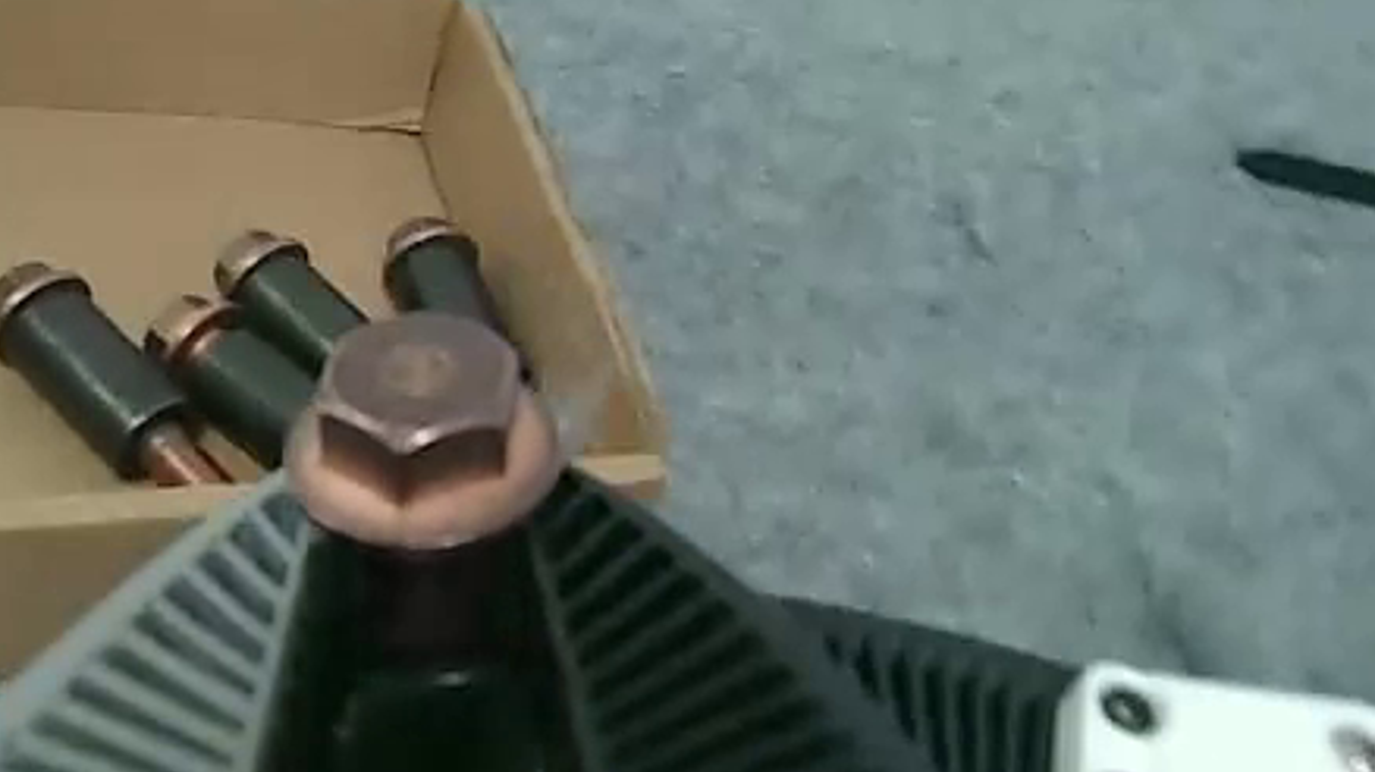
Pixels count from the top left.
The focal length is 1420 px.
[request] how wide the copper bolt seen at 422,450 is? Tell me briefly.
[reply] Close to 0.8 in.
